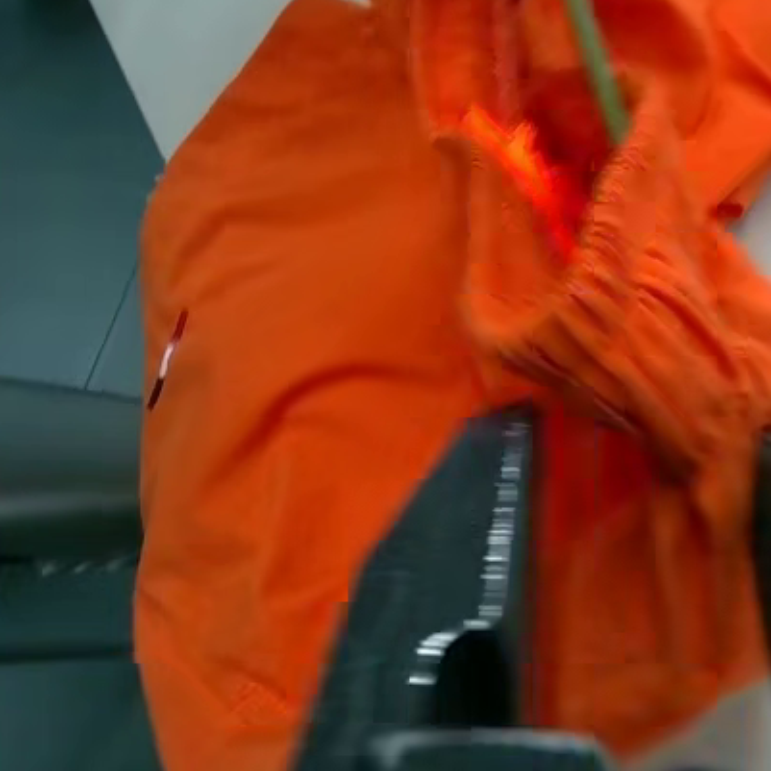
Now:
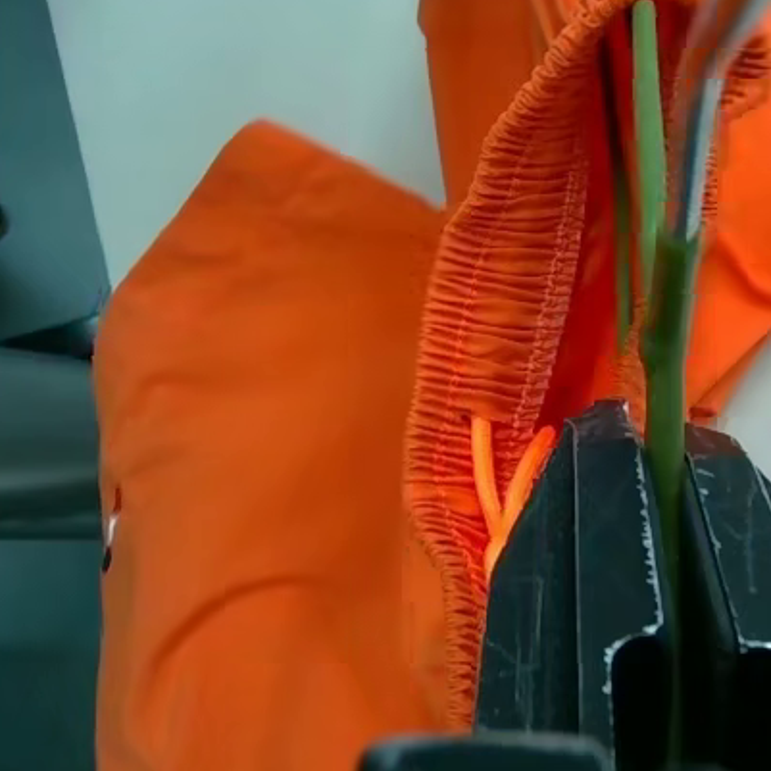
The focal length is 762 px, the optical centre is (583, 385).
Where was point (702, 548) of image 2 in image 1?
on the gripper
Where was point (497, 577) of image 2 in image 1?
on the gripper
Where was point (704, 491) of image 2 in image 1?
on the gripper
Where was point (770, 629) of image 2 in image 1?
on the gripper
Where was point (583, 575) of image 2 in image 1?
on the gripper
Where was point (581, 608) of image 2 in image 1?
on the gripper
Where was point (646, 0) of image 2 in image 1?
moved
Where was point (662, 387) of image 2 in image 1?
moved
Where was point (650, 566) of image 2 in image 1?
on the gripper
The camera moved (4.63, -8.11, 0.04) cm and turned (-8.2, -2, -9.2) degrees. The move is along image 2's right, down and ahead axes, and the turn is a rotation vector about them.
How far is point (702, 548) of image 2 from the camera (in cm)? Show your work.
Same point in image 1: it moves with the camera, so can't triangulate
Depth by eye ≈ 6.5 cm
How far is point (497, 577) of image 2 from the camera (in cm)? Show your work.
Same point in image 1: it moves with the camera, so can't triangulate
Depth by eye ≈ 6.5 cm
